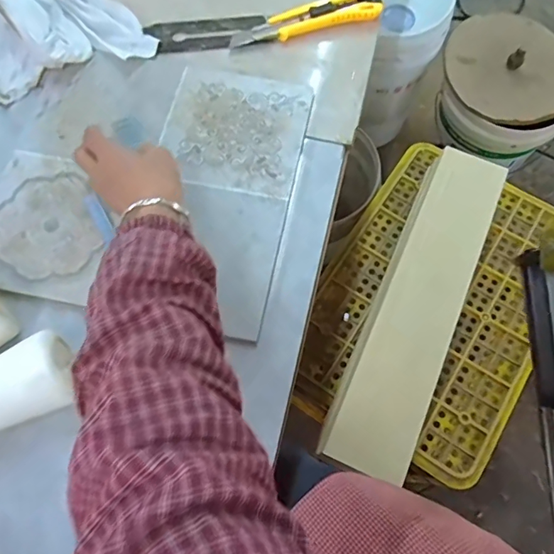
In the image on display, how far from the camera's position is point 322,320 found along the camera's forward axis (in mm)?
822

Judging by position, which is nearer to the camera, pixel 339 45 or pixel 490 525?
pixel 339 45

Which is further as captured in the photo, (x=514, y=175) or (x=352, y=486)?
(x=514, y=175)

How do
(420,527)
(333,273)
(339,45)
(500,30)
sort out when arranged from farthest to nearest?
(500,30), (333,273), (339,45), (420,527)

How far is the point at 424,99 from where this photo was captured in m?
1.40

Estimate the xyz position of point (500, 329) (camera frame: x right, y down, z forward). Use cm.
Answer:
(41.4, 9.7, 82.5)

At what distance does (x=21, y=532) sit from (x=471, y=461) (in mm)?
662

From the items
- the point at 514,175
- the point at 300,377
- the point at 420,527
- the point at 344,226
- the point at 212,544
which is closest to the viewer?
the point at 212,544

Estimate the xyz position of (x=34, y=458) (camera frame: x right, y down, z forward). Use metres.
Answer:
(-0.215, 0.161, 0.392)

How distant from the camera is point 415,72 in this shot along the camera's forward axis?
1.05 metres

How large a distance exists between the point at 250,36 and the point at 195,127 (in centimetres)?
14.0

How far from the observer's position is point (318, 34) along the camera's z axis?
0.54 meters

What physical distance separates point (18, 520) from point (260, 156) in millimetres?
402

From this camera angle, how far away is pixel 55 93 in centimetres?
51.0

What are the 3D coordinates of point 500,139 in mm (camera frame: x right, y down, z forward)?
(510, -314, 1035)

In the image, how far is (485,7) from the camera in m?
1.53

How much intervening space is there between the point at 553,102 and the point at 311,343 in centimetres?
82.8

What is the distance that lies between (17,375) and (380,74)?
0.99 m

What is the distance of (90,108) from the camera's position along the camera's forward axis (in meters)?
0.50

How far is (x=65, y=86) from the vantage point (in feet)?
1.68

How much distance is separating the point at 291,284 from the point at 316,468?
254mm

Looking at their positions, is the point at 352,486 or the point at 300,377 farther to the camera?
the point at 300,377

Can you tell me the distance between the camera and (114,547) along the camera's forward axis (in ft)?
0.56
